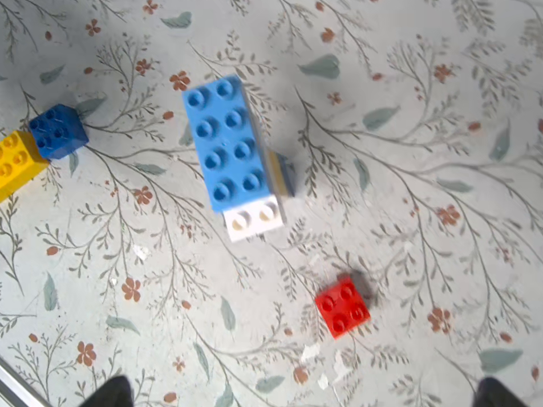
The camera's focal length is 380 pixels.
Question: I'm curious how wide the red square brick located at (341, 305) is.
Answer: Roughly 3 centimetres.

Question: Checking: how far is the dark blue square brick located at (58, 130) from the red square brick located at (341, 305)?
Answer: I'd say 26 centimetres.

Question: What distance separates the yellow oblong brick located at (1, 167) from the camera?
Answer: 31 centimetres from the camera.

